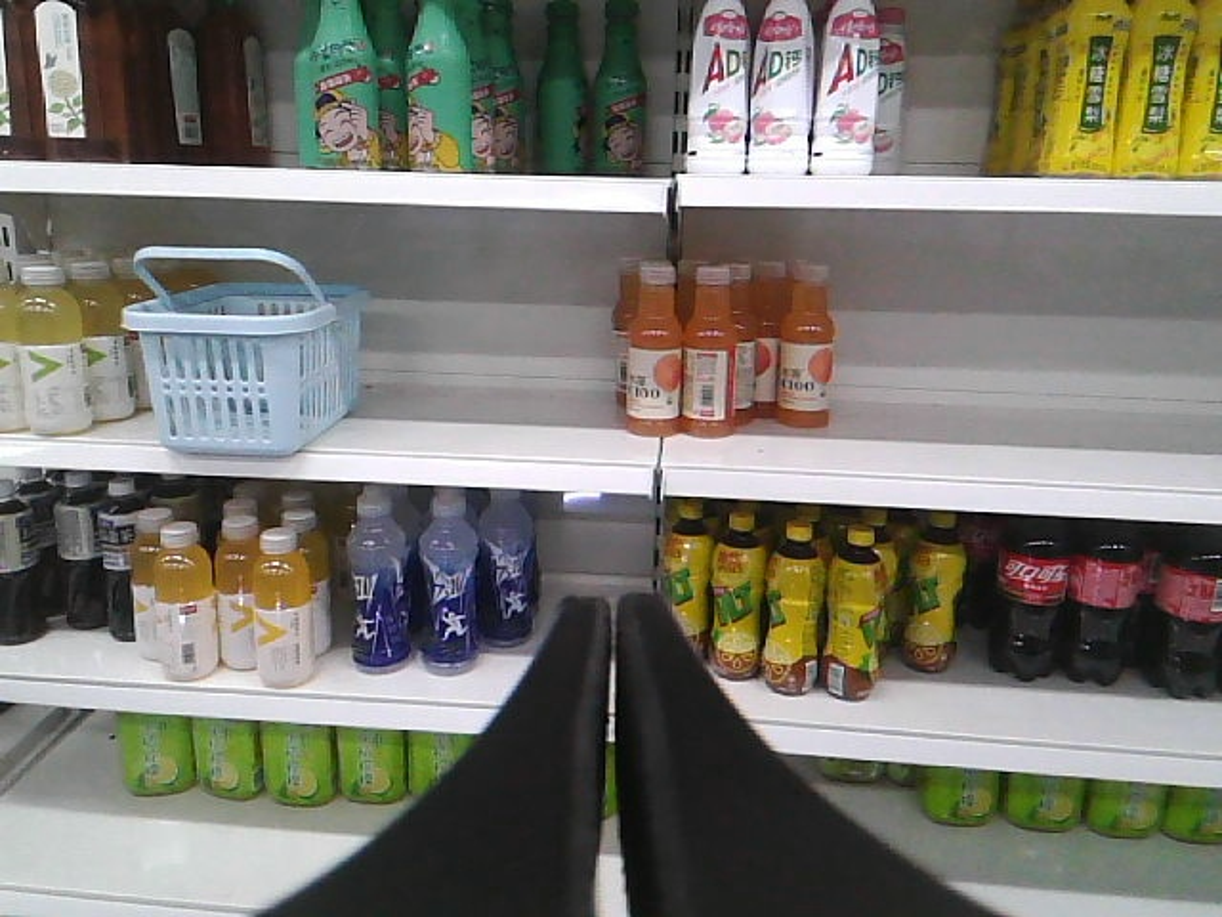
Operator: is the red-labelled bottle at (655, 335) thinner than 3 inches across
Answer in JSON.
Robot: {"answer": true}
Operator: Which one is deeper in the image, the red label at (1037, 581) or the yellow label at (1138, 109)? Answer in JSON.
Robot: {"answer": "red label"}
